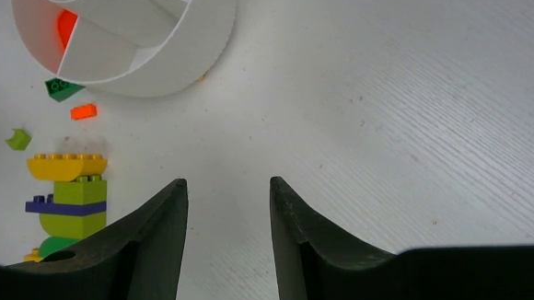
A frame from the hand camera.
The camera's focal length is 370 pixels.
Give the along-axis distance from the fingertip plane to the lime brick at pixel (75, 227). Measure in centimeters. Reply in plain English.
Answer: Only counting the approach direction, the lime brick at pixel (75, 227) is forward of the fingertip plane by 5.9cm.
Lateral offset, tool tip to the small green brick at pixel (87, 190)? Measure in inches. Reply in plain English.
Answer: Lining my fingers up with the small green brick at pixel (87, 190) takes a sideways move of 5.0in left.
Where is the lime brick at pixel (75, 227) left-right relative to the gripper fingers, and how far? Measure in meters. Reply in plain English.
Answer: The lateral move that lines the hand up with the lime brick at pixel (75, 227) is 0.136m left.
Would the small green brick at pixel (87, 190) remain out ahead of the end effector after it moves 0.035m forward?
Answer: yes
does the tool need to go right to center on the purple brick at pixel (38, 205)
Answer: no
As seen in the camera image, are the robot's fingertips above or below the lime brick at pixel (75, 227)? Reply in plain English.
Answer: In the camera image, the robot's fingertips are above the lime brick at pixel (75, 227).
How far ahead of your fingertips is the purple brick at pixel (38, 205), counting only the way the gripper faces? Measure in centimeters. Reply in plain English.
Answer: In the pointing direction, the distance still to close between the jaws and the purple brick at pixel (38, 205) is 8.0cm.
